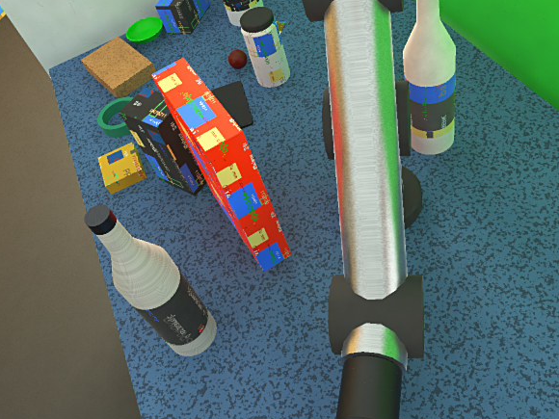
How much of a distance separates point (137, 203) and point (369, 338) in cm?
56.8

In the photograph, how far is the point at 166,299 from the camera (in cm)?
70.2

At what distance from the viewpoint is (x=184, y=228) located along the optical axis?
3.193 feet

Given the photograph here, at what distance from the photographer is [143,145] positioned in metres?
0.98

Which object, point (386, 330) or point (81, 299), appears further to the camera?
point (81, 299)

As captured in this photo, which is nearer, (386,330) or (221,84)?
(386,330)

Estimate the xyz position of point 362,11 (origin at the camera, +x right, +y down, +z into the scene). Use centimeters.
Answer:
(9.2, -21.9, 61.6)

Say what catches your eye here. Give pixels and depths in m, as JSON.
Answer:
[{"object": "box", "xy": [121, 168], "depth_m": 1.069}, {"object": "ball", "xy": [237, 59], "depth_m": 1.184}]

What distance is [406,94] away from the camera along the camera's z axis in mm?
705

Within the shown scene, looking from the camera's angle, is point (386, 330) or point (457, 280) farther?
point (457, 280)

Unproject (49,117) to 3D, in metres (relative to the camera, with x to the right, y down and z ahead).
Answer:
(-1.083, -0.436, 2.629)

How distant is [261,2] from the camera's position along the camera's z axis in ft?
4.28

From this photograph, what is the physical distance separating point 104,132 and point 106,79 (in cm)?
14.9

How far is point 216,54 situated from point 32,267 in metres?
1.25

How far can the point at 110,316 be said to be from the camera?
185.3 cm

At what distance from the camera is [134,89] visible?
1.26m

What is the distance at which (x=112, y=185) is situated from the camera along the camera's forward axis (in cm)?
105.4

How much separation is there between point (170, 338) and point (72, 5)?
3.078 feet
